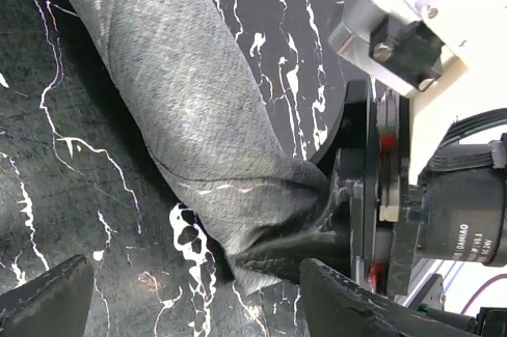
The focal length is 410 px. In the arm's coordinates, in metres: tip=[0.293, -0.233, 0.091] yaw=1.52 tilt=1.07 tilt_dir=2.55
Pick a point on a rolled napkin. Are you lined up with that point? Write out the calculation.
Rolled napkin: at (181, 97)
Where the gripper would land, going straight down: (90, 250)
Gap right in the picture ≈ 0.021 m
Gap up in the picture ≈ 0.074 m
Picture right, in the arm's axes = (cos(yaw), sin(yaw)) = (cos(1.52), sin(1.52)) = (0.051, 0.999)
Picture up, in the arm's axes = (-sin(yaw), cos(yaw)) = (-0.999, 0.051)
Move = gap right × picture right + gap up × picture up = 0.021 × (0.051, 0.999) + 0.074 × (-0.999, 0.051) = (-0.073, 0.025) m
New position = tip + move = (0.293, -0.233) + (-0.073, 0.025) = (0.220, -0.208) m
Distance to move = √((-0.073)² + 0.025²) = 0.077 m
Lined up (within 0.02 m)? 0.077 ≥ 0.02, so no
